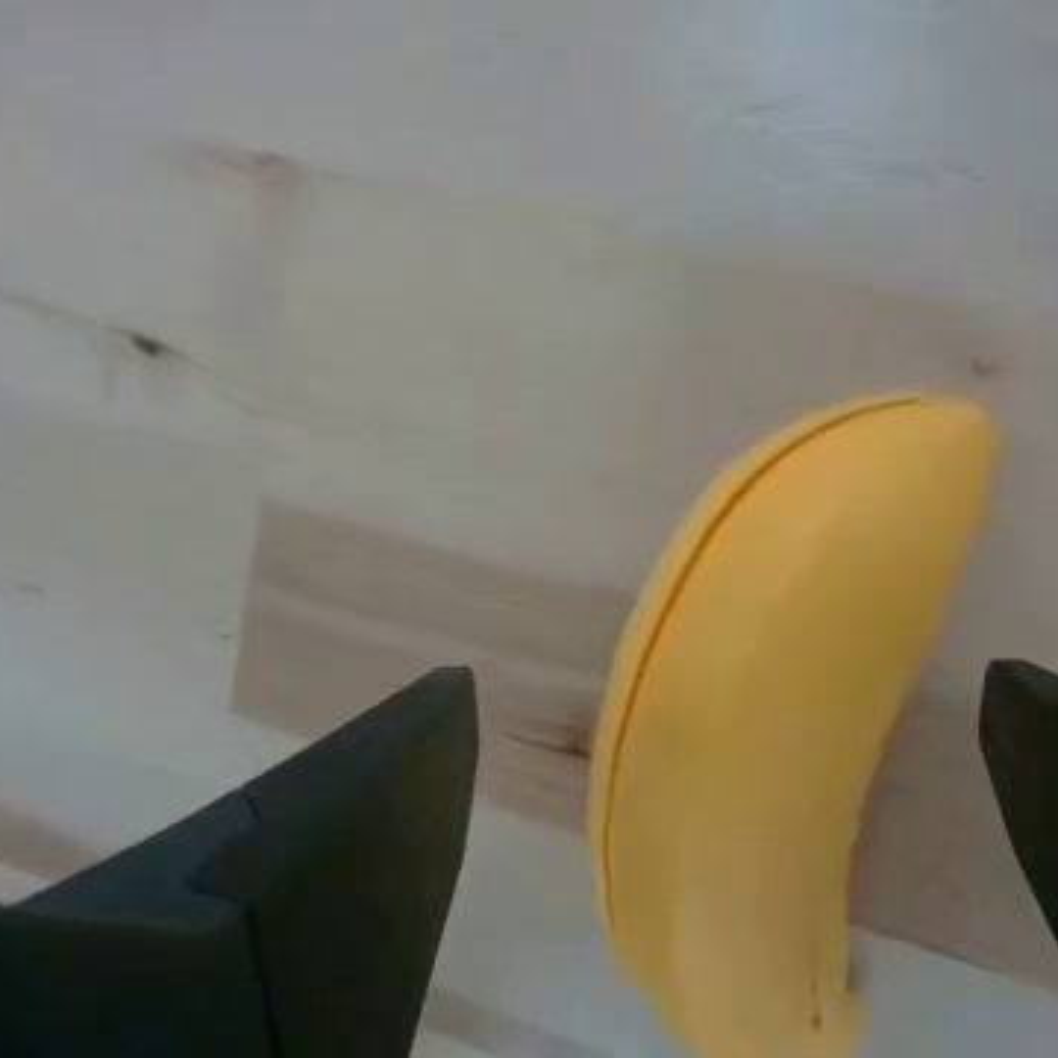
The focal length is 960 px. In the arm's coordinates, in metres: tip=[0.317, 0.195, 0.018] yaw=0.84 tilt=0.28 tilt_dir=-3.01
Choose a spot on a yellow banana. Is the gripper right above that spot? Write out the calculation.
Yellow banana: pixel (771, 721)
Going straight down, the gripper lands at: (732, 692)
Error right in the image: about 0.005 m
Error up in the image: about -0.004 m
Image right, in the arm's axes = (cos(yaw), sin(yaw)) = (cos(0.84), sin(0.84)) = (0.667, 0.745)
Image up, in the arm's axes = (-sin(yaw), cos(yaw)) = (-0.745, 0.667)
Move = error right * image right + error up * image up = 0.005 * (0.667, 0.745) + (-0.004) * (-0.745, 0.667) = (0.006, 0.001) m
Target = tip + move = (0.317, 0.195) + (0.006, 0.001) = (0.323, 0.196) m
Distance to move = sqrt(0.006^2 + 0.001^2) = 0.006 m
Lined up (within 0.02 m)? 0.006 < 0.02, so yes
